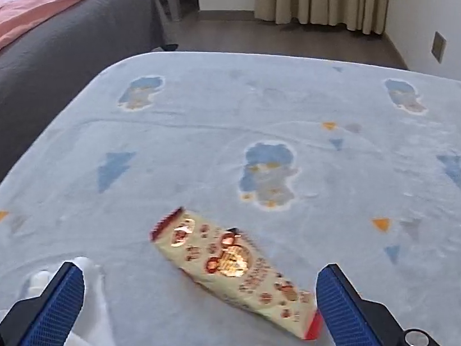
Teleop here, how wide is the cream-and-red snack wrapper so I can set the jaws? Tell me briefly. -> 3.8 cm, roughly.
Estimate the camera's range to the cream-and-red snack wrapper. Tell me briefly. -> It's about 21.6 cm away.
